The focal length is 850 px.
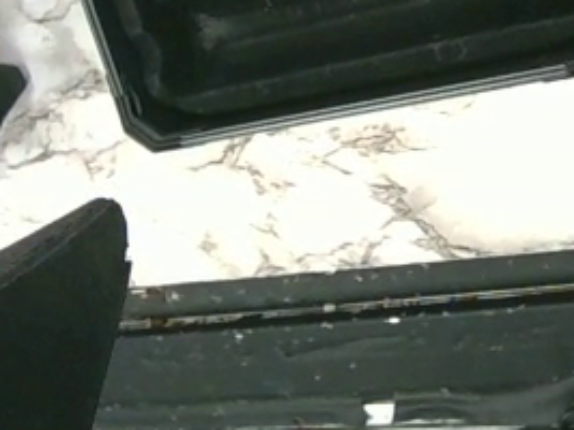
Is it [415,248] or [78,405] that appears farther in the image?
[415,248]

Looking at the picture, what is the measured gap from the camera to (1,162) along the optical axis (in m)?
0.476

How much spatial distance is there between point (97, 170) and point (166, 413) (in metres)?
0.146

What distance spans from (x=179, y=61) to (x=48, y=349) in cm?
26.0

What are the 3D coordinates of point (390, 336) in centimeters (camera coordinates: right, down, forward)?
(5.1, 5.9, 42.0)

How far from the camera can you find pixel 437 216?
38.1 cm

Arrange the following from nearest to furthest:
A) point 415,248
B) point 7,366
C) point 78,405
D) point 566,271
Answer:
point 7,366 → point 78,405 → point 566,271 → point 415,248

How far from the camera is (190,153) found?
42.2 centimetres

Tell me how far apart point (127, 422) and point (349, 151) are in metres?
0.228

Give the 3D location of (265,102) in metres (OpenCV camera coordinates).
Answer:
(-0.008, -0.047, 0.350)

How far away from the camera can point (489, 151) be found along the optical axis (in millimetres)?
358

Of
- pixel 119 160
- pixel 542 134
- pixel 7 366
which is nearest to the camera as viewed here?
pixel 7 366

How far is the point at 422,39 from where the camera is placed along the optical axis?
0.323 m

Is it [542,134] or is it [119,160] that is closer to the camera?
[542,134]

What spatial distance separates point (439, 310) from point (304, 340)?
0.076m

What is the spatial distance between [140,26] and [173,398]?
227 mm

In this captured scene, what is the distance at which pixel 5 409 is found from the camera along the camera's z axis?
0.112 meters

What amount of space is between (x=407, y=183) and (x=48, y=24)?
195 millimetres

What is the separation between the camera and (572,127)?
33.8 centimetres

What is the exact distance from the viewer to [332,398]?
0.450 m

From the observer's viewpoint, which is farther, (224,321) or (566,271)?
(224,321)

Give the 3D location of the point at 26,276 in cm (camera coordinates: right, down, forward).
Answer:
(-3.3, 0.7, 11.6)

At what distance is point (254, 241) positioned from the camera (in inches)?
16.87
